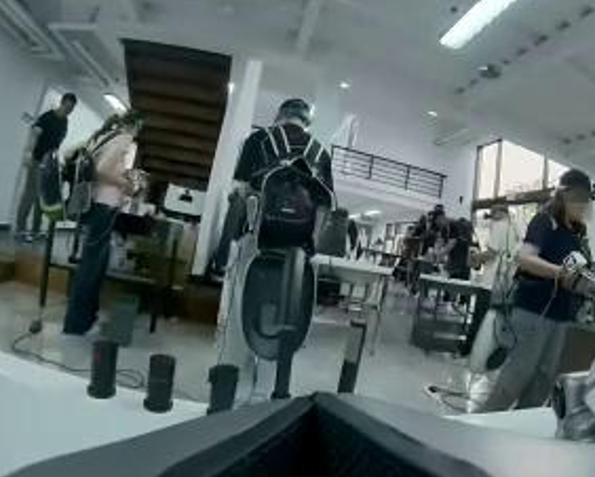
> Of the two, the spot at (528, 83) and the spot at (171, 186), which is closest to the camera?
The spot at (528, 83) is closer.
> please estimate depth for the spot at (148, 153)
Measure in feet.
The spot at (148, 153) sits about 14.0 ft away.
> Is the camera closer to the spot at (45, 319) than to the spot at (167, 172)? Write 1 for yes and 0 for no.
1
